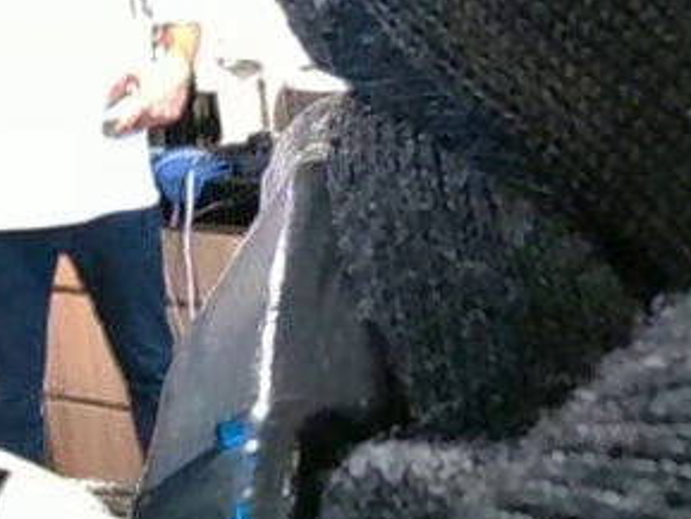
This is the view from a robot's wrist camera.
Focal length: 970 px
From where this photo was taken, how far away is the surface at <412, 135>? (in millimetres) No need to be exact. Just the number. 60
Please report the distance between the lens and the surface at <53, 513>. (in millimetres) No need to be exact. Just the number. 348
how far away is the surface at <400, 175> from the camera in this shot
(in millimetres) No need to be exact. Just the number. 60
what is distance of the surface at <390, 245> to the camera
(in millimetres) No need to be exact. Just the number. 60
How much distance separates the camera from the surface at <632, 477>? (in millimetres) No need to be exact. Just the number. 66
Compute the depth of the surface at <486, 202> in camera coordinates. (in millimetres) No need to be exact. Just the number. 58
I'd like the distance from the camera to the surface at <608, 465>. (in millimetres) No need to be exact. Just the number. 67
